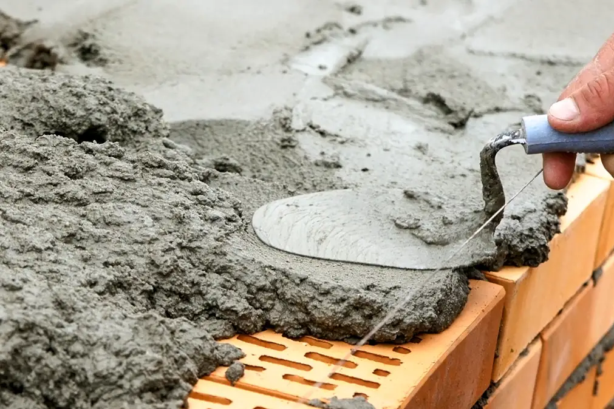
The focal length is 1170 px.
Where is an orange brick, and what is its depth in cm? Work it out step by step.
Position in the image: (551, 274)
Opposite edges: (494, 379), (606, 181)
Apparent size = sqrt((606 - 494)^2 + (379 - 181)^2) = 227 px
Physical size: about 14.6 cm
Distance from the camera = focal length * physical size / apparent size = 1170 * 14.6 / 227 = 75.3 cm
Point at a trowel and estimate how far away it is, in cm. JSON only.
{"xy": [379, 208], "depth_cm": 69.1}
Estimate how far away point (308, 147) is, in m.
0.768
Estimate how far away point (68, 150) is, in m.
0.647
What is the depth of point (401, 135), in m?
0.811
